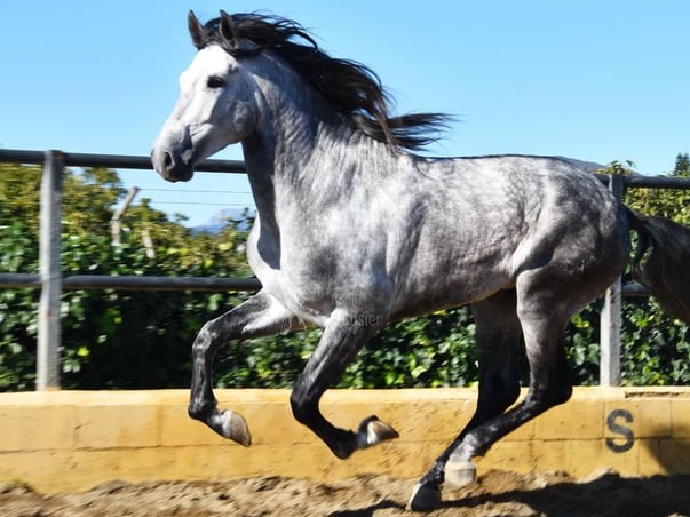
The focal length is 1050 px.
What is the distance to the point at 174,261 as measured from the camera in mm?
5735

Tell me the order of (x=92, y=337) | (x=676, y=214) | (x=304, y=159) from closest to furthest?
(x=304, y=159) → (x=92, y=337) → (x=676, y=214)

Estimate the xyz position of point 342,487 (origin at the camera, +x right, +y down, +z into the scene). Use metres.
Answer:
(-0.01, 1.10, 5.02)

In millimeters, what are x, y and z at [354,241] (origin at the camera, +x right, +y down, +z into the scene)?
(38, -70, 4413)

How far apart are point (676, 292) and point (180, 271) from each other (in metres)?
2.59

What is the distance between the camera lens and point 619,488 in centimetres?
523

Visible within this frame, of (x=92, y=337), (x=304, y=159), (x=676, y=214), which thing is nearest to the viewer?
(x=304, y=159)

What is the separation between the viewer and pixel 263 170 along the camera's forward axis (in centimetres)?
460

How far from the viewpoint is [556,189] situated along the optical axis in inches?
187

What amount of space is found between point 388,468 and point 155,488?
44.7 inches

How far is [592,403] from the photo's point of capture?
212 inches

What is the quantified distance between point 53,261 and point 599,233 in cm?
258

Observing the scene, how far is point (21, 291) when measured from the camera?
533 cm

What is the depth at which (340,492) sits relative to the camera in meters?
4.95

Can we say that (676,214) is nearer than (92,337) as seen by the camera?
No

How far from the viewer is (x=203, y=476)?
4957 millimetres

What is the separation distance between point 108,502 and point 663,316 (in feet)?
10.9

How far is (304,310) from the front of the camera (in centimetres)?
445

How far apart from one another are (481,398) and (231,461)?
1232mm

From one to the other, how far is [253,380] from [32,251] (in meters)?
1.34

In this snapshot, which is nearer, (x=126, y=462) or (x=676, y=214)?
(x=126, y=462)

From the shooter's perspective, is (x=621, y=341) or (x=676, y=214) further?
(x=676, y=214)

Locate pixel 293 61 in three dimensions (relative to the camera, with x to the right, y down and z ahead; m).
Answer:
(-0.23, -0.88, 4.73)
